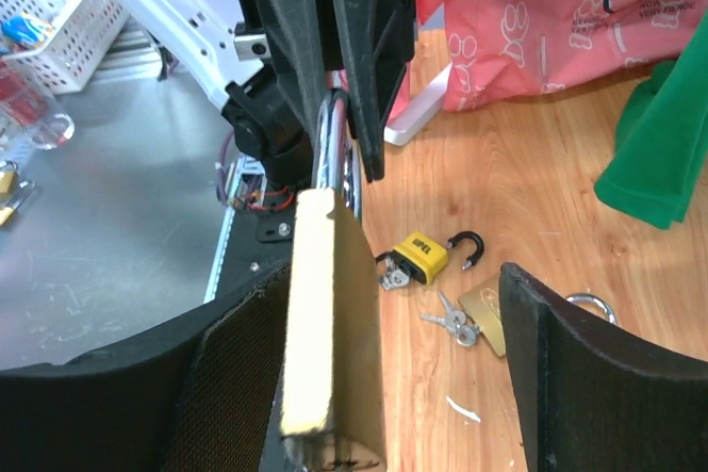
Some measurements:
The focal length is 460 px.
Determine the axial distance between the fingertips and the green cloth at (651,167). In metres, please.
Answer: Roughly 0.134 meters.
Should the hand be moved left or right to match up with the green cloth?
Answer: Right.
